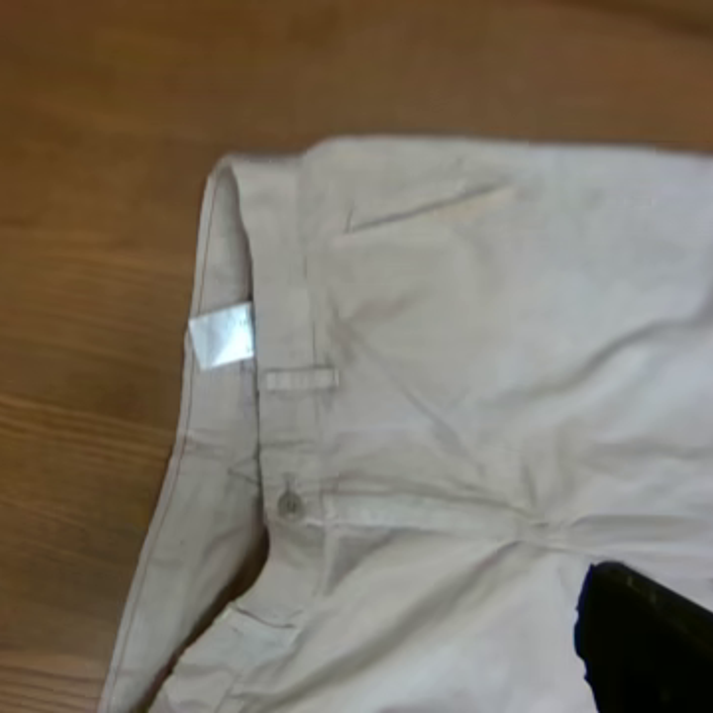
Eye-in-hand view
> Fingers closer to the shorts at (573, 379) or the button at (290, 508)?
The button is nearer.
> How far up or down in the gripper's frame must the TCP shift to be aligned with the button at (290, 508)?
The up/down move of the end effector in its own frame that lines it up with the button at (290, 508) is 8.5 inches down.
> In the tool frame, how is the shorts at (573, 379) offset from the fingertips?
You'd move 8.3 inches to the right, 5.6 inches down and 13.2 inches forward.
